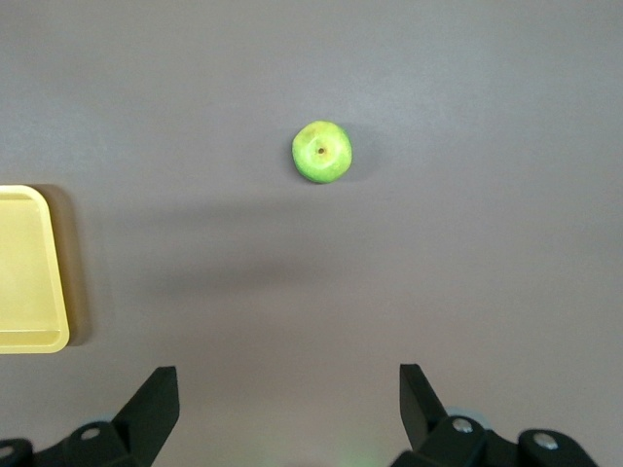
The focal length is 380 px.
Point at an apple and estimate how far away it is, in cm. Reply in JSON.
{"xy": [321, 146], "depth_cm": 47.9}
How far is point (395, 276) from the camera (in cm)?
57.9
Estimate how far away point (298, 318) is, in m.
0.60
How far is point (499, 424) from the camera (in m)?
0.63
